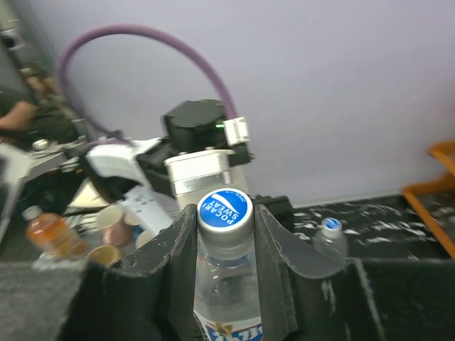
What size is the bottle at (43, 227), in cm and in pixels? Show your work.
True size ≈ 18.2 cm
Opposite edges: (26, 209), (73, 257)
Apparent size = √((73 − 26)² + (257 − 209)²) = 67 px
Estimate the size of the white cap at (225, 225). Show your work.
True size ≈ 3.3 cm
Opposite edges: (223, 188), (228, 258)
Apparent size = √((228 − 223)² + (258 − 188)²) = 70 px
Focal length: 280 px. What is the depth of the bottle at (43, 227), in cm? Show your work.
Distance from the camera = focal length × true size ÷ apparent size = 280 × 18.2 ÷ 67 = 76.1 cm
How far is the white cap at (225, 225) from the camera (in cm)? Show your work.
Distance from the camera = focal length × true size ÷ apparent size = 280 × 3.3 ÷ 70 = 13.2 cm
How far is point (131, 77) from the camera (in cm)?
66.1
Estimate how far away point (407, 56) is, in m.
0.629
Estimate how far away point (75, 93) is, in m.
0.678
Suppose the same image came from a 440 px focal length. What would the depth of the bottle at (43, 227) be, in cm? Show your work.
Distance from the camera = focal length × true size ÷ apparent size = 440 × 18.2 ÷ 67 = 119.5 cm
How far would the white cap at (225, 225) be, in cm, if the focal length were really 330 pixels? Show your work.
Distance from the camera = focal length × true size ÷ apparent size = 330 × 3.3 ÷ 70 = 15.6 cm
